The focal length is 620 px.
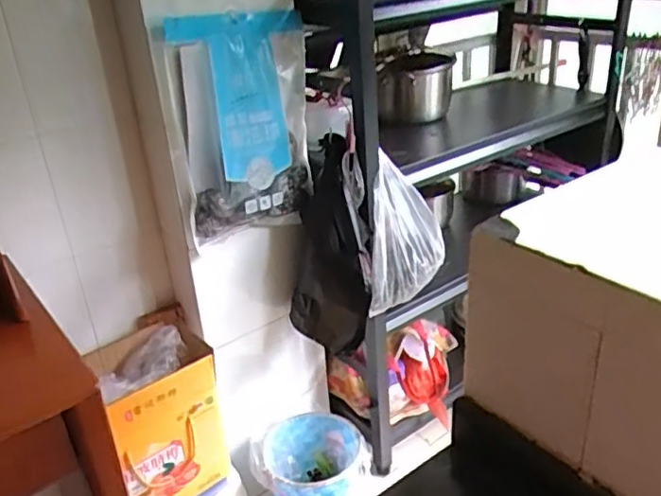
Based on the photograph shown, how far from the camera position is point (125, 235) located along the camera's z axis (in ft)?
4.134

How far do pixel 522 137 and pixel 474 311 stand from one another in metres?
1.127

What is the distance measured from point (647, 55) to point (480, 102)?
0.497 meters

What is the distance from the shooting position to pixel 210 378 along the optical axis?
123.0 cm

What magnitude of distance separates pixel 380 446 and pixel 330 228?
1.908 feet

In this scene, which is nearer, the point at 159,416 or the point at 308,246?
the point at 159,416

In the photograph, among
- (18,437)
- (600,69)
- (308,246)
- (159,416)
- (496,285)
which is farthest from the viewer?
(600,69)

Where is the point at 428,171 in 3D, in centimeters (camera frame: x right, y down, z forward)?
(21.5, -16.6, 136.2)

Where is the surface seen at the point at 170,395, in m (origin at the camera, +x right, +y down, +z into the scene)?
(-0.300, 0.276, 1.168)

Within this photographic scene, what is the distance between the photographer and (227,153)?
122.2cm

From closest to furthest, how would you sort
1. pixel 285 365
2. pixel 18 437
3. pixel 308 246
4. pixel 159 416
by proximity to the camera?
pixel 18 437 → pixel 159 416 → pixel 308 246 → pixel 285 365

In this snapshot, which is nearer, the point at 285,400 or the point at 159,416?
the point at 159,416

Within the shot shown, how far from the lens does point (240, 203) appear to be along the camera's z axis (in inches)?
46.87

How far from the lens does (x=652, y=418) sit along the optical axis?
50.5 centimetres

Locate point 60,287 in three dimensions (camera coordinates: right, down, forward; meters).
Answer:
(-0.574, 0.083, 1.322)

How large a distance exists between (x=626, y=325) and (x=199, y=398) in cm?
91.3

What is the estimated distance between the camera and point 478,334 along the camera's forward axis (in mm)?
620

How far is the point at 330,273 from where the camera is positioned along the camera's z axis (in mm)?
1317

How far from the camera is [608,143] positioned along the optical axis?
1.860m

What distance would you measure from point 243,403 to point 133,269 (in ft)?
1.570

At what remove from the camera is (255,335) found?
1.404 m

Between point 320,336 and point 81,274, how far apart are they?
52.0 centimetres

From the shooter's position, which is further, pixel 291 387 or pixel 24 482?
pixel 291 387
